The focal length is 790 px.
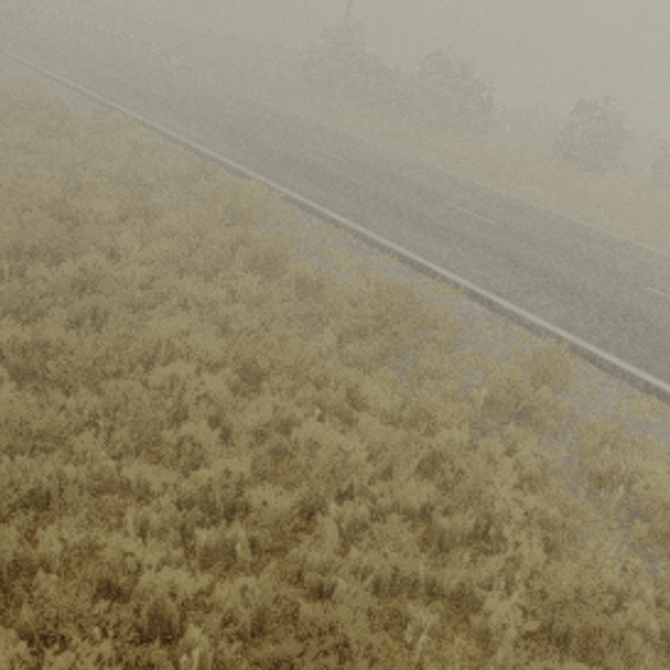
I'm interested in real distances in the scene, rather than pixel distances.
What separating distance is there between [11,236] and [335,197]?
789cm

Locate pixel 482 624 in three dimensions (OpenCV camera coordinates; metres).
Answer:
(1.23, 2.32, 6.68)

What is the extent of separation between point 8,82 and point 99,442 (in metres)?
23.1

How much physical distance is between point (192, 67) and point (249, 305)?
3096 centimetres

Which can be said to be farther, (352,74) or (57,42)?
(57,42)

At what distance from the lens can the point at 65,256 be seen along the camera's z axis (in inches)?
484

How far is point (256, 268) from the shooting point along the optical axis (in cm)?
1355

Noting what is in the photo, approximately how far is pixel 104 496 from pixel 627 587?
4.79 meters

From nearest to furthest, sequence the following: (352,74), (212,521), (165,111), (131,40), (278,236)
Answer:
(212,521), (278,236), (165,111), (352,74), (131,40)

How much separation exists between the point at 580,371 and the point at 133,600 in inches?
293

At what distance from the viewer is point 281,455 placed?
8.85 meters

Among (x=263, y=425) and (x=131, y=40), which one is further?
(x=131, y=40)

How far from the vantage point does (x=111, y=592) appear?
6726 mm

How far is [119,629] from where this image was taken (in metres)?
5.87

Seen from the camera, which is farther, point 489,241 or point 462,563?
point 489,241

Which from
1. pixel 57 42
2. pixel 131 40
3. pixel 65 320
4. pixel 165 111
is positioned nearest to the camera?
pixel 65 320

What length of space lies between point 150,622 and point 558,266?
1151 centimetres

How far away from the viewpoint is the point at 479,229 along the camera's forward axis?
17.3 metres

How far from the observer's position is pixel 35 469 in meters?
7.43

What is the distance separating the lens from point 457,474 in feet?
28.8

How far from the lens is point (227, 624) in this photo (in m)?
6.42
